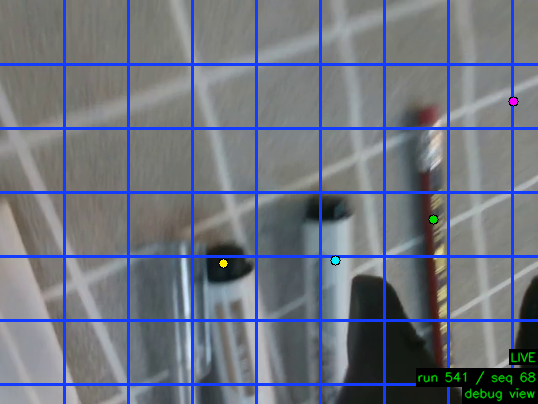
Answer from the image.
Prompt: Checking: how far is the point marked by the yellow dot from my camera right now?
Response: around 0.164 m

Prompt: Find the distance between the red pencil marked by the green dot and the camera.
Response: around 0.205 m

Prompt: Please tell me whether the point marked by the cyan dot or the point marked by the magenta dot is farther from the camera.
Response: the point marked by the magenta dot

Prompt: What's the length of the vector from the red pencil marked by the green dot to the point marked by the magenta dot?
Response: around 0.061 m

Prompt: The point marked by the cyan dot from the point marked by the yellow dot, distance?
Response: around 0.044 m

